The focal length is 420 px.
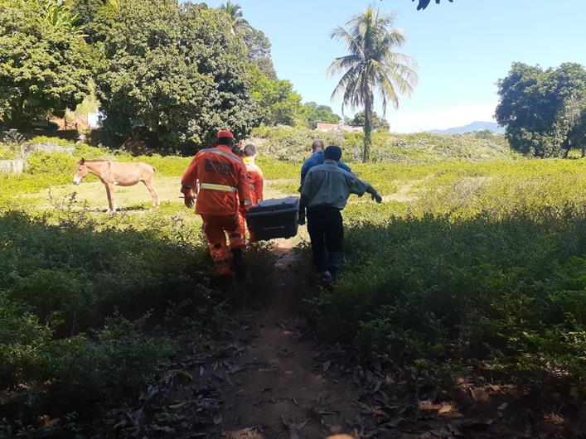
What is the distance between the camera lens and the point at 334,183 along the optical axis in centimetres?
570

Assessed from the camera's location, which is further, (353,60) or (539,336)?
(353,60)

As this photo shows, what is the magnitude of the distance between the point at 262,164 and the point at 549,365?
24.3 meters

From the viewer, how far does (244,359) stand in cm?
429

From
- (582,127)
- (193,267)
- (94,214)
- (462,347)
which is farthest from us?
(582,127)

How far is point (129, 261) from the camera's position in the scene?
5270mm

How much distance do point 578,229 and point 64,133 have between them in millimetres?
34397

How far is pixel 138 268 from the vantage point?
4953mm

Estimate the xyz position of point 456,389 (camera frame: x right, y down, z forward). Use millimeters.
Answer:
(1224, 1277, 3168)

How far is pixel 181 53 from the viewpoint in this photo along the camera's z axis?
87.4 ft

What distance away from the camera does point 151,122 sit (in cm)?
2684

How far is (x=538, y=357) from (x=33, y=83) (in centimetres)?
3071

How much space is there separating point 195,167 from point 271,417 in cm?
332

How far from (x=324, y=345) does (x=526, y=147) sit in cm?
4128

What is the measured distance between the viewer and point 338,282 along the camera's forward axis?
4.79 meters

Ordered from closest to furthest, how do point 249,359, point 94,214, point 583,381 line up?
point 583,381 → point 249,359 → point 94,214

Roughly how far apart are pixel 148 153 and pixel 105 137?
4951 mm

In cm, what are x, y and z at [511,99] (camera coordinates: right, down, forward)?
(2117, -1159, 4088)

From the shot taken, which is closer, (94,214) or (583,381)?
(583,381)

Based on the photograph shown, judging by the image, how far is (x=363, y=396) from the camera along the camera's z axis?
3.51 m

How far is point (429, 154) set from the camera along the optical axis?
35.4 m

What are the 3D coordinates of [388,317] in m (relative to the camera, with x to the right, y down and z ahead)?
(0.90, 0.92, 3.97)
